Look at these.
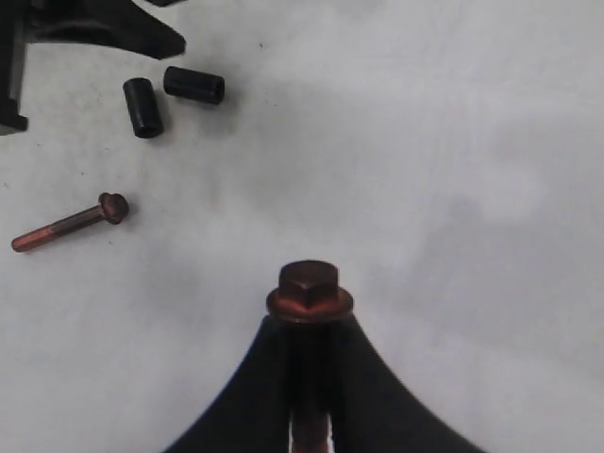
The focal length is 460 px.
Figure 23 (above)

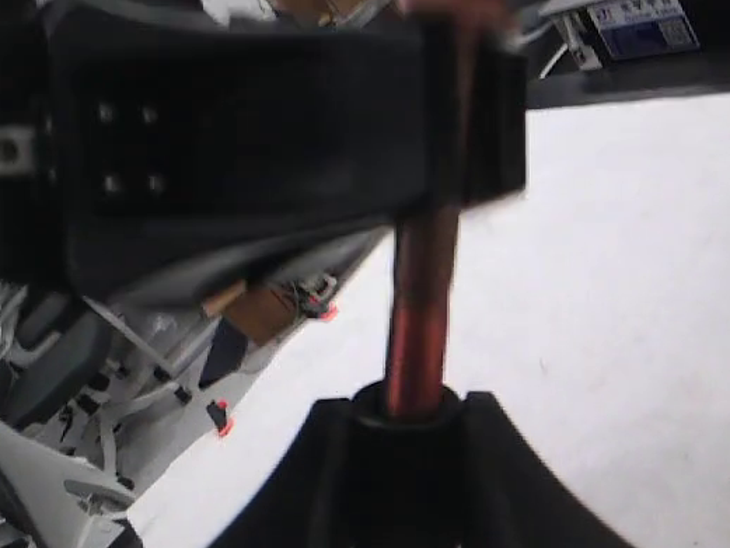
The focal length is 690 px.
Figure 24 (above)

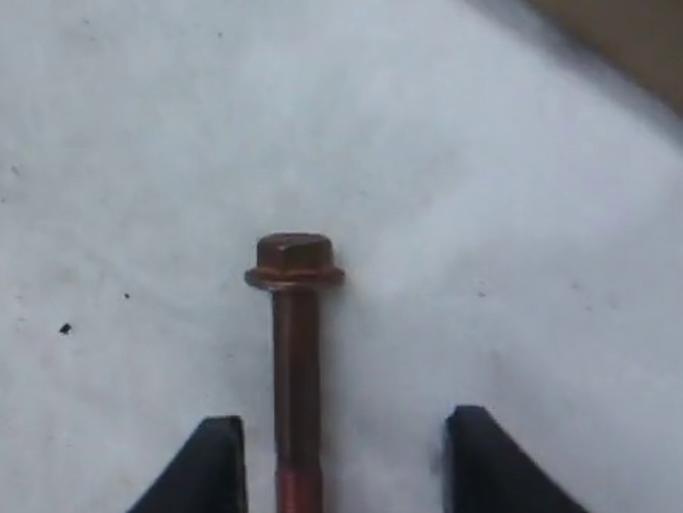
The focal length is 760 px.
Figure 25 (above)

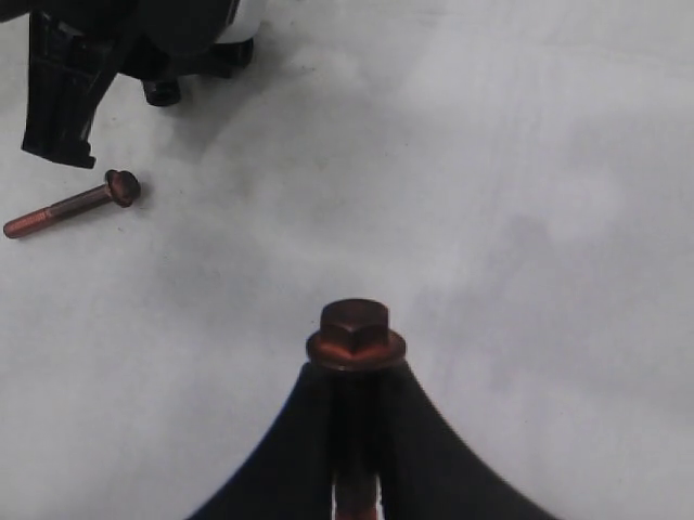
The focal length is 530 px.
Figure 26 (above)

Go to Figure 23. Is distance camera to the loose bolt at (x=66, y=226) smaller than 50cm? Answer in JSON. {"value": true}
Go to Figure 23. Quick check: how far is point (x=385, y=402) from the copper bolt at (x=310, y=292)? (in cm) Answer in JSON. {"value_cm": 2.6}
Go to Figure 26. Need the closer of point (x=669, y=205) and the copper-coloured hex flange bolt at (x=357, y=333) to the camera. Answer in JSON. {"value": "copper-coloured hex flange bolt at (x=357, y=333)"}
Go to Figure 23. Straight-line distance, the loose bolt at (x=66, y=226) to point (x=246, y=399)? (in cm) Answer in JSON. {"value_cm": 23.6}
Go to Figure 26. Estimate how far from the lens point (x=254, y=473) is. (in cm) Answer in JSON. {"value_cm": 7.5}
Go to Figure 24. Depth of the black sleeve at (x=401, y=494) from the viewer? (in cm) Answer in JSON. {"value_cm": 10.2}
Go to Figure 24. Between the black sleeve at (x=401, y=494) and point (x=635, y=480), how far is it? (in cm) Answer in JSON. {"value_cm": 31.1}
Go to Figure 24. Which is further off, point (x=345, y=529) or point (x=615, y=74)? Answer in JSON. {"value": "point (x=615, y=74)"}
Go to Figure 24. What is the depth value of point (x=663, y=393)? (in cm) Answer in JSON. {"value_cm": 40.6}
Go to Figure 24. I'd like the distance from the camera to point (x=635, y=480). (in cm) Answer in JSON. {"value_cm": 36.9}
